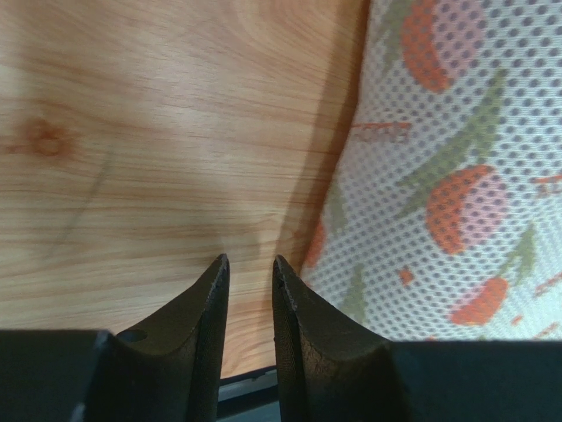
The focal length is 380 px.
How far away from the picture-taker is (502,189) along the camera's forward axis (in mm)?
117

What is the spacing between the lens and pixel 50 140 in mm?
98

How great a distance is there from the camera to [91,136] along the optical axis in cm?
10.3

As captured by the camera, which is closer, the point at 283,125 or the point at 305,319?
the point at 305,319

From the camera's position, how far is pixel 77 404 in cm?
2.8

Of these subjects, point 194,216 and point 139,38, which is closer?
point 139,38

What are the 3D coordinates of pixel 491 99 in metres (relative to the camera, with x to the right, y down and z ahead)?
(0.058, -0.031, 0.109)

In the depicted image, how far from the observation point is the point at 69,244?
11.3cm

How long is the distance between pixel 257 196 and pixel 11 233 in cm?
8.1

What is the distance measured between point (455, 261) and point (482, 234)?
12mm

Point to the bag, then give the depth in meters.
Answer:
[487,176], 0.116 meters

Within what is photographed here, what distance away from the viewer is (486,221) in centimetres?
12.1

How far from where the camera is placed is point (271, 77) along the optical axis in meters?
0.125

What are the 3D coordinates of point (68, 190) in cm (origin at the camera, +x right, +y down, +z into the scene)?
(-6.2, -0.6, 10.6)

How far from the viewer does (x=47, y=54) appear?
0.293 ft

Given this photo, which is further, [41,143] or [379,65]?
[379,65]

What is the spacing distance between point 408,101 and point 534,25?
3.4 cm

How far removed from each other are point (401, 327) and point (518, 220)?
52 mm
